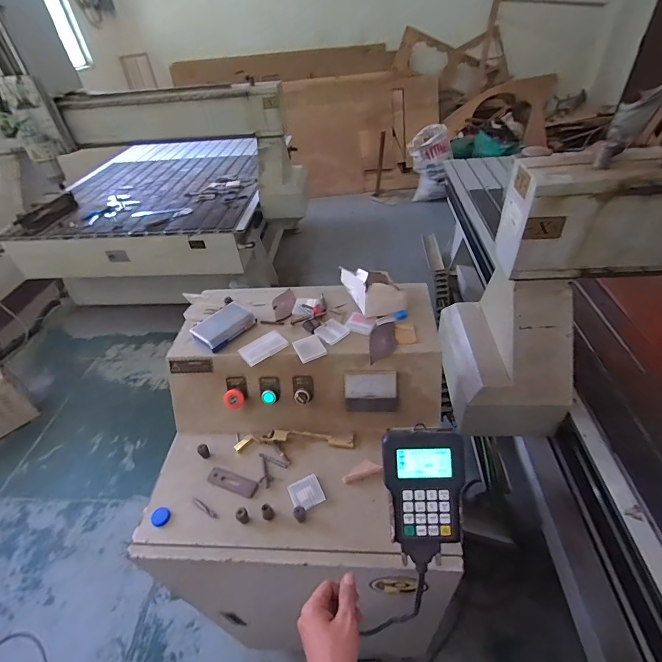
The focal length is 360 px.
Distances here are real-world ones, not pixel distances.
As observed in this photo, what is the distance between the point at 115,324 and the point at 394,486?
2.582 m

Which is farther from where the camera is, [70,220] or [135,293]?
[135,293]

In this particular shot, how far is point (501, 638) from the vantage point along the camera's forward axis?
1140 millimetres

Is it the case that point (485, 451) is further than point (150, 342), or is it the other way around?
point (150, 342)

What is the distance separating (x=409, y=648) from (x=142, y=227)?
2247 millimetres

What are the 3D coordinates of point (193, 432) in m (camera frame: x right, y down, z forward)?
(-0.285, 0.210, 0.756)

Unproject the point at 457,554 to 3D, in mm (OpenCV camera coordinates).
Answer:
(197, 347, 566)

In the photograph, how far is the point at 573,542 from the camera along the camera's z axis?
1.098 m

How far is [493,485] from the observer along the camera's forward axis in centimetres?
137.2

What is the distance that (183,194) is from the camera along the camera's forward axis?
234.4 cm

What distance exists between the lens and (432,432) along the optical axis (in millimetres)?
502

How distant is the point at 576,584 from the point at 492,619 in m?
0.285

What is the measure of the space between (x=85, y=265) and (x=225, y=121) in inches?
45.71

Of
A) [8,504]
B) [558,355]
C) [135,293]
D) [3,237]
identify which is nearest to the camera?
[558,355]

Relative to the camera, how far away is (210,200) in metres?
2.210

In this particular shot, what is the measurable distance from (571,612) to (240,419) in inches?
45.43

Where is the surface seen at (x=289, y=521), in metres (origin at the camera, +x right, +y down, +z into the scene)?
(-0.071, 0.328, 0.626)

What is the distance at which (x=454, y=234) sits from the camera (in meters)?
2.412

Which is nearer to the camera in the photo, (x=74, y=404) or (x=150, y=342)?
(x=74, y=404)

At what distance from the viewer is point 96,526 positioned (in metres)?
1.570

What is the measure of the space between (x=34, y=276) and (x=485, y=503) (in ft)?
8.785

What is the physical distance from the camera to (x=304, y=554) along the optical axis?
0.585 meters

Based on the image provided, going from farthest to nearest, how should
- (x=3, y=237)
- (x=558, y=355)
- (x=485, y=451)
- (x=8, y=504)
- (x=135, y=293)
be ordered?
(x=135, y=293)
(x=3, y=237)
(x=8, y=504)
(x=485, y=451)
(x=558, y=355)
